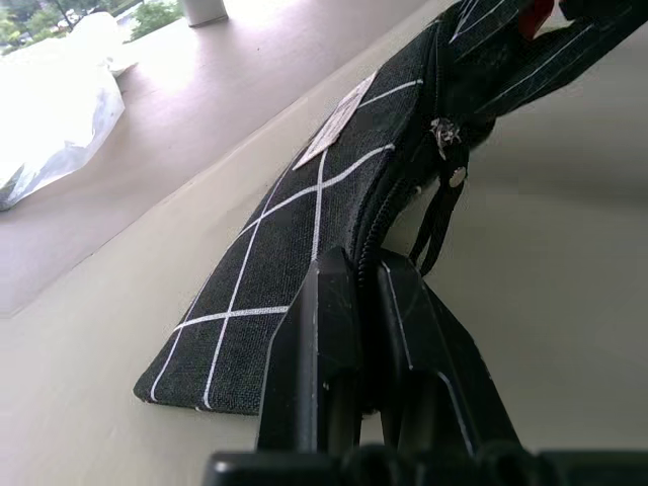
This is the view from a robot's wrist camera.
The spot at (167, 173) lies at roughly 267 millimetres from the camera.
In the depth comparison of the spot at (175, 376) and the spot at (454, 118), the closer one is the spot at (454, 118).
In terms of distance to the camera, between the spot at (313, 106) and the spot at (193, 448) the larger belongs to the spot at (313, 106).
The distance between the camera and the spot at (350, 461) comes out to 49 millimetres.
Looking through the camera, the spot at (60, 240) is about 232 millimetres away.
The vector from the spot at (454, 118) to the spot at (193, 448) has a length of 139 millimetres.
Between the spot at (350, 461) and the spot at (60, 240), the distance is 244 millimetres.
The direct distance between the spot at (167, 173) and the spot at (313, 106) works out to 117 millimetres.
